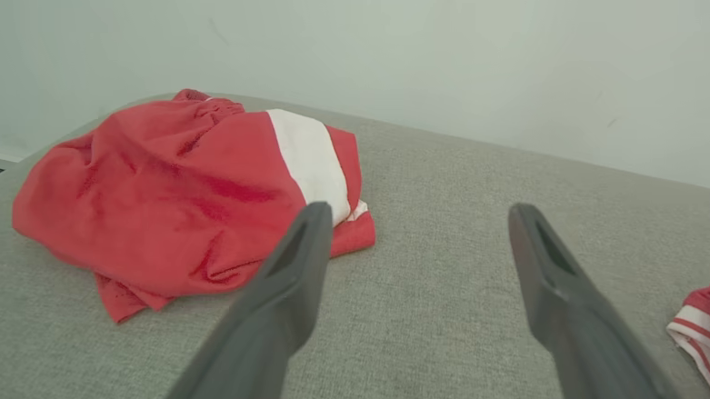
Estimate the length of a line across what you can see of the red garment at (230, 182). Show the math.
Real size: about 19.0 cm
Edges: (41, 243), (356, 143)
Size in the image = sqrt((356 - 41)^2 + (243 - 143)^2) = 330 px
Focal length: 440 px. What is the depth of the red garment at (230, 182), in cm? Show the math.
Distance = focal length * real size / size in the image = 440 * 19.0 / 330 = 25.3 cm
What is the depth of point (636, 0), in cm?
54.7
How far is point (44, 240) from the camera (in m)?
0.221
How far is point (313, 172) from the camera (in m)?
0.284
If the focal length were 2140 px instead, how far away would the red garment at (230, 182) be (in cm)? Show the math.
Distance = focal length * real size / size in the image = 2140 * 19.0 / 330 = 123.2 cm
